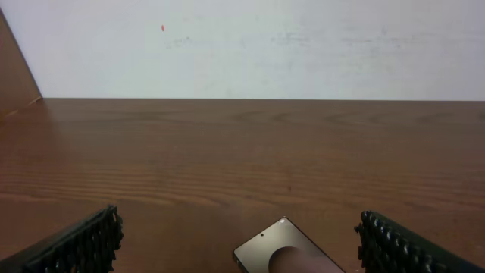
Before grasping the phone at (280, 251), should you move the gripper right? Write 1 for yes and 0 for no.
1
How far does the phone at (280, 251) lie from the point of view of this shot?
0.254 m
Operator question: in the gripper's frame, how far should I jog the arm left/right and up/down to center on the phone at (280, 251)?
right: 0.038 m, down: 0.146 m
